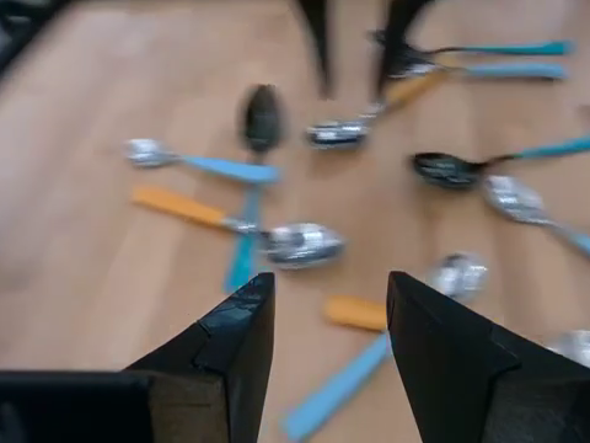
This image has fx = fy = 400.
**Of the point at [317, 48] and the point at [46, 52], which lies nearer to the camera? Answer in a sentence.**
For the point at [317, 48] versus the point at [46, 52], closer to the camera is the point at [317, 48].

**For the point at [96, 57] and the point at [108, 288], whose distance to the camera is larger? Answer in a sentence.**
Looking at the point at [96, 57] and the point at [108, 288], the one further back is the point at [96, 57].

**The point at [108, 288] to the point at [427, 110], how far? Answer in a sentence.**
Taking depth into account, the point at [108, 288] and the point at [427, 110] are 31.4 cm apart.

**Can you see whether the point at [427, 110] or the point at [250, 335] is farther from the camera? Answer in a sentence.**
Between the point at [427, 110] and the point at [250, 335], the object deeper in the scene is the point at [427, 110].

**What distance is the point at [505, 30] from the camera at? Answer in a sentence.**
Relative to the camera, the point at [505, 30] sits at a depth of 44.0 cm.

